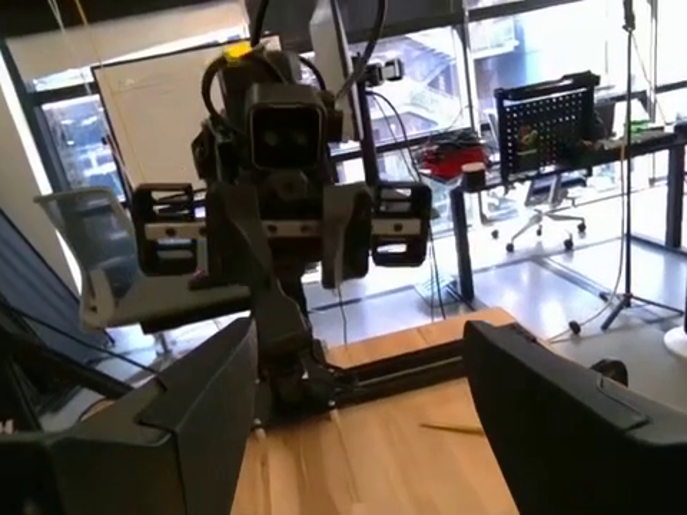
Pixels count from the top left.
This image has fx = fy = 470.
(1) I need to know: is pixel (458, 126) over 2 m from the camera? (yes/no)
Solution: yes
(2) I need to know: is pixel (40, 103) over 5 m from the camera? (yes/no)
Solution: no
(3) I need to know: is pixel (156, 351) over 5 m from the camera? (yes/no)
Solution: no
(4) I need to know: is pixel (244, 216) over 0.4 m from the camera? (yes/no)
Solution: no
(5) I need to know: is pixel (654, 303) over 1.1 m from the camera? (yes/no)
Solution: yes
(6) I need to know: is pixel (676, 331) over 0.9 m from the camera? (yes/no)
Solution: yes
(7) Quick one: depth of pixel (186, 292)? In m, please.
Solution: I'd say 1.09 m.
